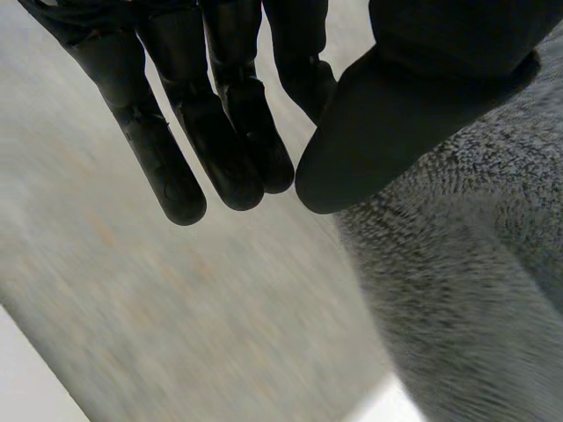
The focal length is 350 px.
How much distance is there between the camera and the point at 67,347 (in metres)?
0.650

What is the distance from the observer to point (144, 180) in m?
0.720

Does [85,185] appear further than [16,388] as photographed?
Yes

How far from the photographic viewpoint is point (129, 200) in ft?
2.333

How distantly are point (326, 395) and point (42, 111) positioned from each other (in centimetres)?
83.0

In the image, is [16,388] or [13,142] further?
[13,142]

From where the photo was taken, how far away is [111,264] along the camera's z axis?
685mm

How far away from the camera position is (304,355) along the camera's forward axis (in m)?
0.677

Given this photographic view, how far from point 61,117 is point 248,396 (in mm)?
694

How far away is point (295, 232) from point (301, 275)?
8.9cm

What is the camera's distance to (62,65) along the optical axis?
751mm

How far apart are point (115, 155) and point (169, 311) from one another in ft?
1.135

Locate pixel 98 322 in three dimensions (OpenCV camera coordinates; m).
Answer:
(-0.355, 0.210, 0.663)

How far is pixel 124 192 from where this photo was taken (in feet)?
2.340

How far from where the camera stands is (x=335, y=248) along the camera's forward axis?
0.722 m

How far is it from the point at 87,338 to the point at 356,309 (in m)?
0.528

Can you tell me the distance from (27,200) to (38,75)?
27.9 centimetres

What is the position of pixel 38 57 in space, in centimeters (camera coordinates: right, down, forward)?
(-53.5, -34.3, 75.0)

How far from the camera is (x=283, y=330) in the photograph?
26.89 inches

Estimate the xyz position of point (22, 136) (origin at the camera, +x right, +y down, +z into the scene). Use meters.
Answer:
(-0.545, -0.162, 0.717)
